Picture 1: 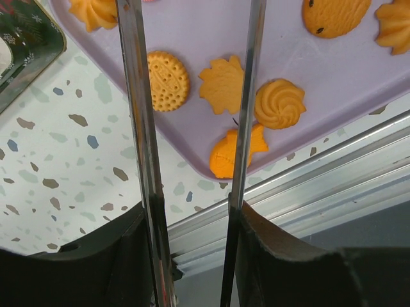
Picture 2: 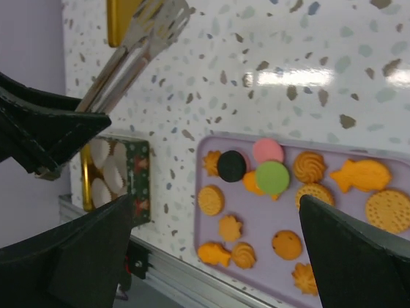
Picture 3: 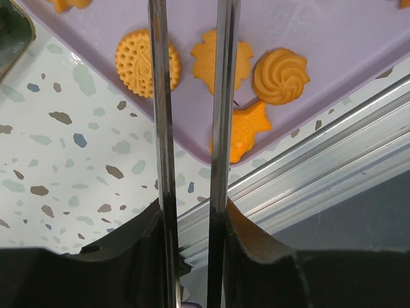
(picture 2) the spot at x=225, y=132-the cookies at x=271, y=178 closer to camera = the cookies at x=271, y=178
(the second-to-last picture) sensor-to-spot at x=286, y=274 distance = 388 mm
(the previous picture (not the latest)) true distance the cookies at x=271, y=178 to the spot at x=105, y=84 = 226 mm
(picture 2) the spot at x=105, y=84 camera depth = 322 mm
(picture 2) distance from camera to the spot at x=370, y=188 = 299 mm
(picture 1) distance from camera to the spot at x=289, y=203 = 262 mm
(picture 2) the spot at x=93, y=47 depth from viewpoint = 646 mm
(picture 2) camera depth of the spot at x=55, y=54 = 768 mm
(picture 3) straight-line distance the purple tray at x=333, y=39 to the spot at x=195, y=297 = 404 mm
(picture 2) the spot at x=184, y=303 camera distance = 534 mm
